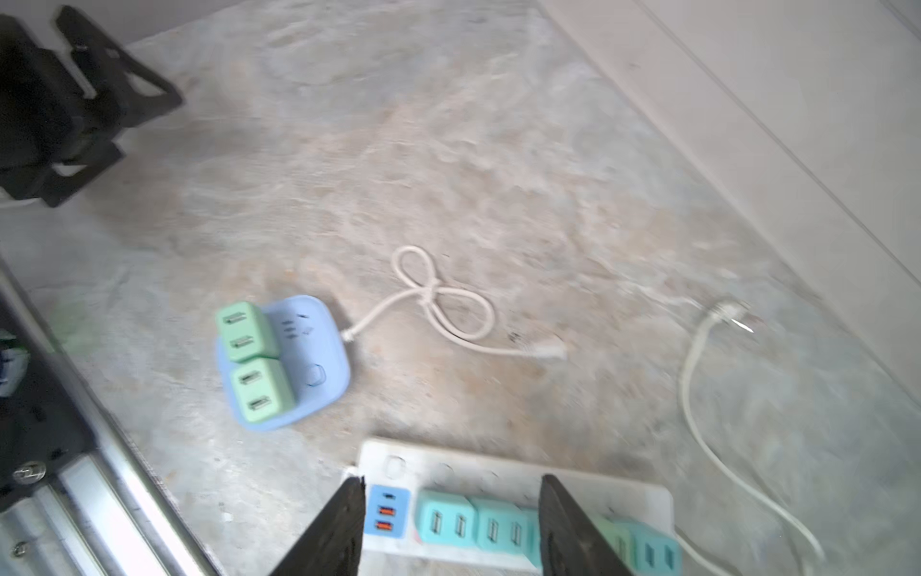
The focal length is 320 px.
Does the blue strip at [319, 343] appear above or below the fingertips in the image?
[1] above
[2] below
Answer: [1]
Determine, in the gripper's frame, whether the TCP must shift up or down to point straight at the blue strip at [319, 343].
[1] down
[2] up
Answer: [1]
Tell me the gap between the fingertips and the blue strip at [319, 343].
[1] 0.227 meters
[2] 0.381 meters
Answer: [1]
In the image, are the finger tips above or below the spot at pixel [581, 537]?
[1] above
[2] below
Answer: [1]
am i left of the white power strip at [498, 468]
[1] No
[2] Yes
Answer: [2]
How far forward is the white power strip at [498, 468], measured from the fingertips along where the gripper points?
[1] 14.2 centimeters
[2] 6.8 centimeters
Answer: [1]
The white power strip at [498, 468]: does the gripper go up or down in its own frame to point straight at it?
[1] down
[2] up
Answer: [1]
